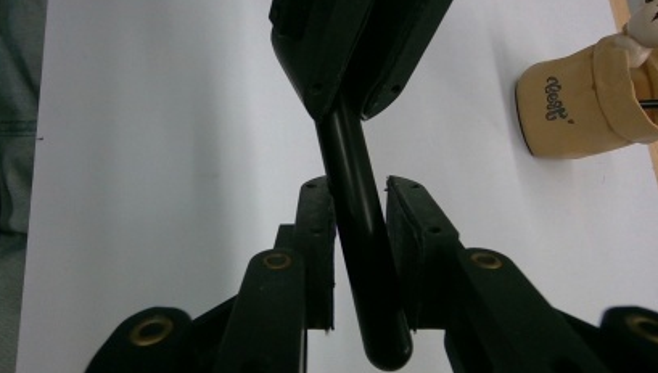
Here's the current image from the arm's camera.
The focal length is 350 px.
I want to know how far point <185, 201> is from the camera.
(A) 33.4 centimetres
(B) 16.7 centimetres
B

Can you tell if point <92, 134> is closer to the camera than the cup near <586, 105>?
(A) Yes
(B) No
A

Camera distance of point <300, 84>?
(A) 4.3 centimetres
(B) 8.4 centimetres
B

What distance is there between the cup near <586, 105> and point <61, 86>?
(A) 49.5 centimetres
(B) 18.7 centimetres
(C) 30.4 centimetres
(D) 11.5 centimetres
C

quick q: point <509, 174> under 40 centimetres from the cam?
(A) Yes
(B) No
A

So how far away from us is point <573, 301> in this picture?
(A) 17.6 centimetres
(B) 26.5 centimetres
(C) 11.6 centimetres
B

